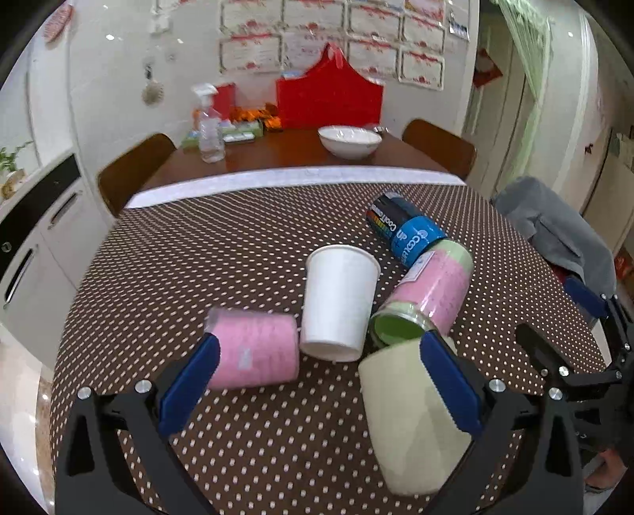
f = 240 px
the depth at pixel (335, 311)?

roughly 0.191 m

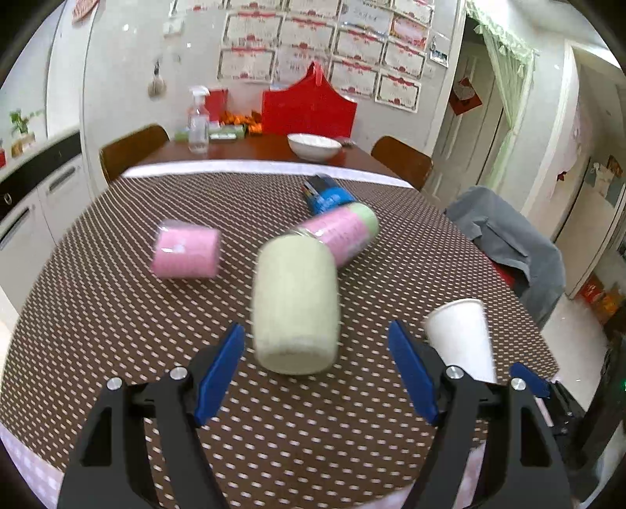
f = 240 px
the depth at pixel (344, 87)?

roughly 1.002 m

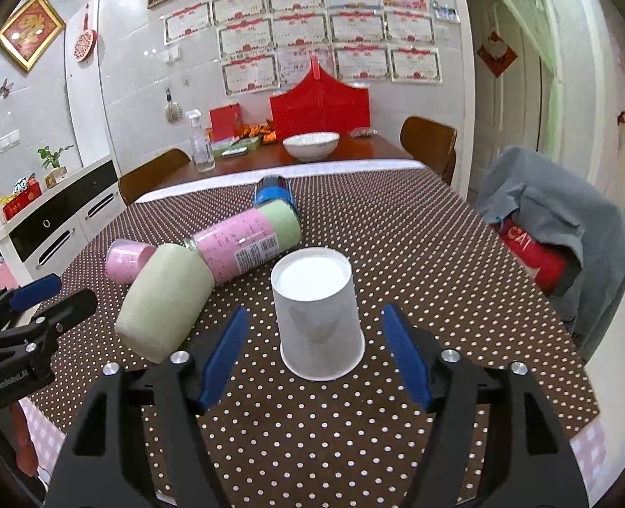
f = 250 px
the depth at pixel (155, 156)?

roughly 1.200 m

